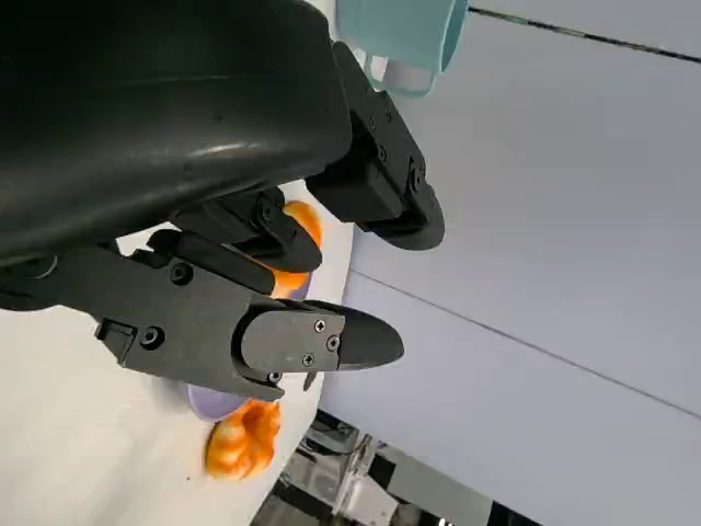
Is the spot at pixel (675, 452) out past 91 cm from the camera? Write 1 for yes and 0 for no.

0

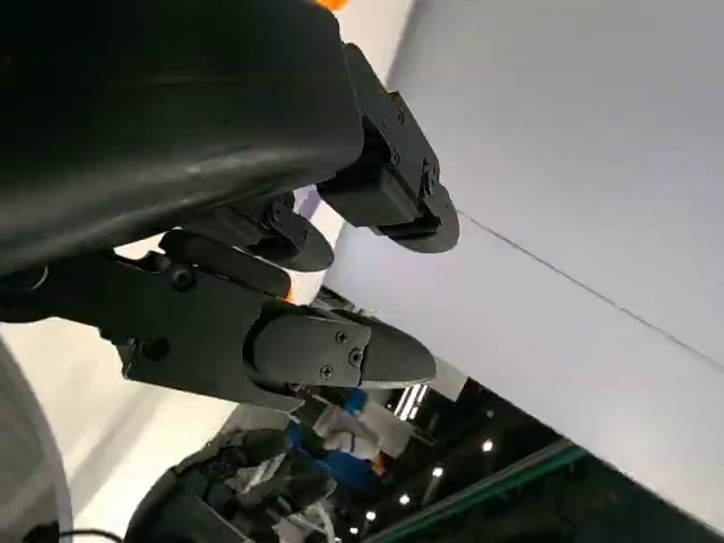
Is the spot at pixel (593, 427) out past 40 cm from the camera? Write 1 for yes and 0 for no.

1

